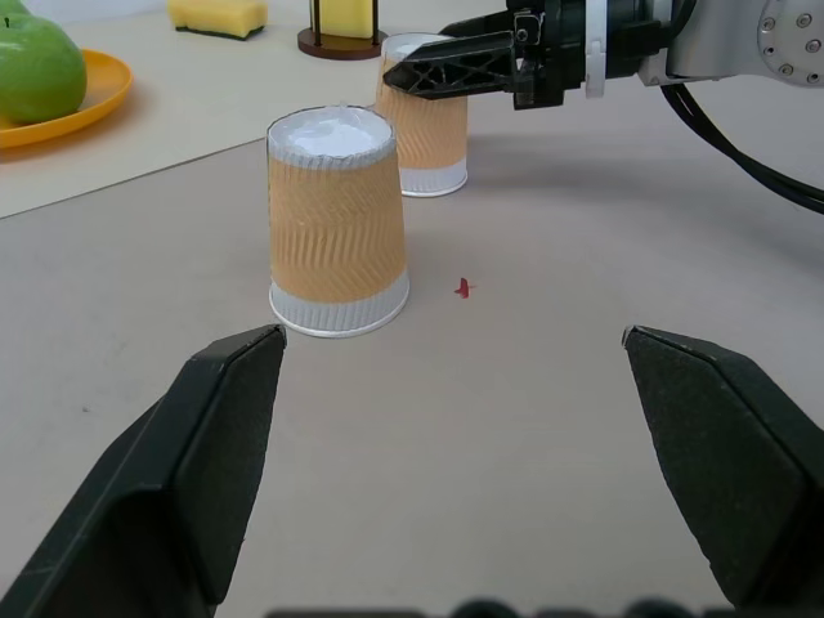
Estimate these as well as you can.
Query: 12 centimeters wide hole, the paper cup seen at x=336, y=209 pass or not
(A) No (B) Yes
Result: B
Query: Length of the paper cup seen at x=336, y=209 (longest side)?
(A) 5.6 centimeters (B) 10.2 centimeters
Result: B
Query: Depth to the paper cup seen at x=336, y=209, please.
(A) 20.6 centimeters (B) 10.1 centimeters (C) 42.0 centimeters (D) 85.3 centimeters
Result: A
